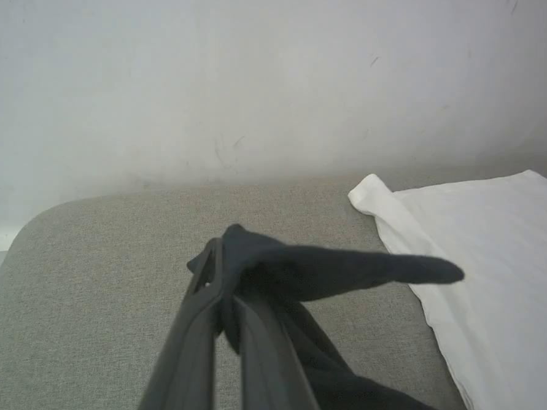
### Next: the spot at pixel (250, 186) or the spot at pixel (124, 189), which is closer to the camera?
The spot at pixel (250, 186)

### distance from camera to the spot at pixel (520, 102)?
526 millimeters

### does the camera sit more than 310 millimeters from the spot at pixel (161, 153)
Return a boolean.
True

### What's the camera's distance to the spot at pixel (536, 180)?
497 millimeters

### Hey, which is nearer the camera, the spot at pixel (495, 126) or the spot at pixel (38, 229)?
The spot at pixel (38, 229)

